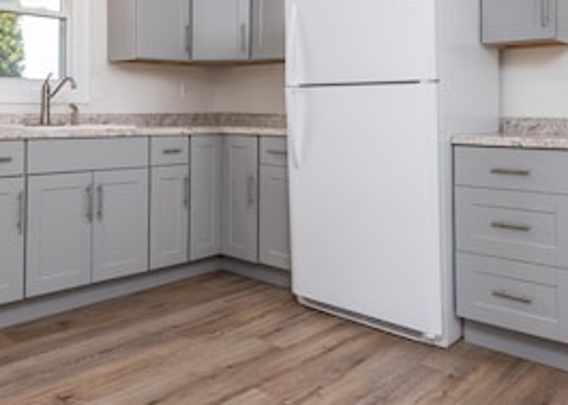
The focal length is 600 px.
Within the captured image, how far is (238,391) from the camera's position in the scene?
2.38m

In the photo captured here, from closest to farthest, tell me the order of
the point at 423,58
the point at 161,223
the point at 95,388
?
the point at 95,388
the point at 423,58
the point at 161,223

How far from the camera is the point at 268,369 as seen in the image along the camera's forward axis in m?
2.59

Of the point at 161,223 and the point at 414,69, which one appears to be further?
the point at 161,223

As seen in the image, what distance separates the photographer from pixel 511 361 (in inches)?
115

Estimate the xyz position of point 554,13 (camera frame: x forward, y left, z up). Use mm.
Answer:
(2947, -1175, 870)

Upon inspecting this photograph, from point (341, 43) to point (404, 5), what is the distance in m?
0.35

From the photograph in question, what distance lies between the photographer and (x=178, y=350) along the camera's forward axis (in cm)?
268

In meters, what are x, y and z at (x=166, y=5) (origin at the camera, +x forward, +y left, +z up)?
(3.71, 0.76, 1.28)

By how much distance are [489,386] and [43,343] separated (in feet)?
5.89

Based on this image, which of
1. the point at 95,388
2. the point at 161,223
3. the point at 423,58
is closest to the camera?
the point at 95,388

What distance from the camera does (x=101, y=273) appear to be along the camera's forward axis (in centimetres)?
312

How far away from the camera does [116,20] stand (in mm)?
3648

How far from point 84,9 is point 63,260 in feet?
5.39

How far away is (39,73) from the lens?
341 centimetres

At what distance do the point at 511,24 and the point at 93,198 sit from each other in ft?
7.14

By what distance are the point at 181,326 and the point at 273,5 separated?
206cm

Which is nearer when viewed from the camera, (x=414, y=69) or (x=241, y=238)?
(x=414, y=69)

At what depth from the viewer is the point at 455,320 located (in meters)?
3.06

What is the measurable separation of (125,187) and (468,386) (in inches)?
69.7

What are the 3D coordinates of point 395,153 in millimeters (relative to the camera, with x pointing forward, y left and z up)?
(2910, -474, 242)

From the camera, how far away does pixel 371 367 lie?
8.91 feet
